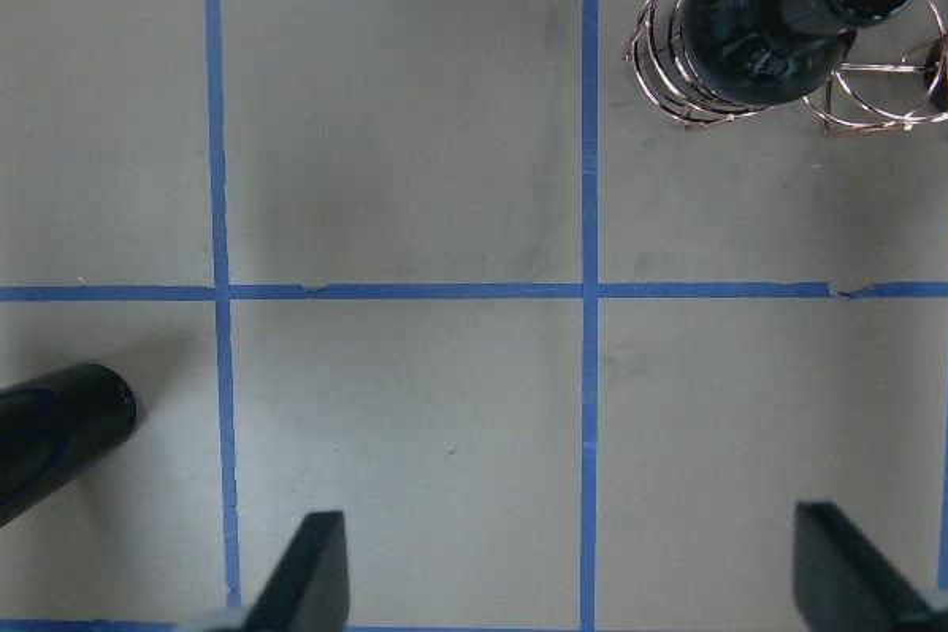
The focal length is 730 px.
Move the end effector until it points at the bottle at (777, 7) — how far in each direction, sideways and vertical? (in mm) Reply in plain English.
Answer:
Needs 83 millimetres right and 137 millimetres up to point at the bottle at (777, 7).
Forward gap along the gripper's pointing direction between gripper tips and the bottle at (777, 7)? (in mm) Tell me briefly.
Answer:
Around 115 millimetres to go.
